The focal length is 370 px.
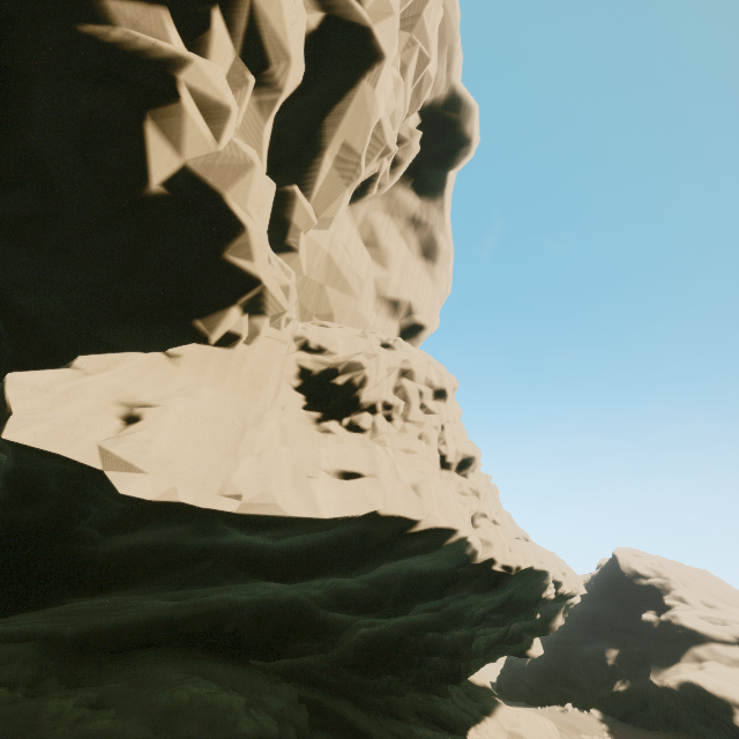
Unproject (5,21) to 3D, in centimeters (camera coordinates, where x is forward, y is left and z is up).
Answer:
(724, 714, 682)

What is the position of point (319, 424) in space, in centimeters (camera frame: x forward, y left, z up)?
(1057, 144, -157)

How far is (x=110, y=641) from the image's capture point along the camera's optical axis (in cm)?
1183

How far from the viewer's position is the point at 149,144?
8164 millimetres

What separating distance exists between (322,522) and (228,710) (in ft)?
25.4

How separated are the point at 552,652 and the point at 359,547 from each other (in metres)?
64.0

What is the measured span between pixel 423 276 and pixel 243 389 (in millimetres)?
19812

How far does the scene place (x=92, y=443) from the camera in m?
4.88

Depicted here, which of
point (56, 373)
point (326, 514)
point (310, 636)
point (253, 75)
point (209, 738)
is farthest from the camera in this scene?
point (310, 636)

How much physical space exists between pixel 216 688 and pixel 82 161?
13.4m

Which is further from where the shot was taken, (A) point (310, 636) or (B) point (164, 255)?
(A) point (310, 636)

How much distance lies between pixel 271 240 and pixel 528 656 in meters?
31.7

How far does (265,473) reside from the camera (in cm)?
589

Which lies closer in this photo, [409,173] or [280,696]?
[280,696]

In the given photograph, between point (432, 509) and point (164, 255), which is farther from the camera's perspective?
point (164, 255)

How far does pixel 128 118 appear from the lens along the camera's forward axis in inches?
311

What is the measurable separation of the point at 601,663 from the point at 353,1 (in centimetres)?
6597

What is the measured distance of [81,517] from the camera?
4.95 m

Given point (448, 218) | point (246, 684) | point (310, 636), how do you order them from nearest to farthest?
point (246, 684) → point (310, 636) → point (448, 218)

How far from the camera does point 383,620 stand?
47.5 feet

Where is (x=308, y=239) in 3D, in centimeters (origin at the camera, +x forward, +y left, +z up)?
(1688, 277, 593)

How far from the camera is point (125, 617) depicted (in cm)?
1133

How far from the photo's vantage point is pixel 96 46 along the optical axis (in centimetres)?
768
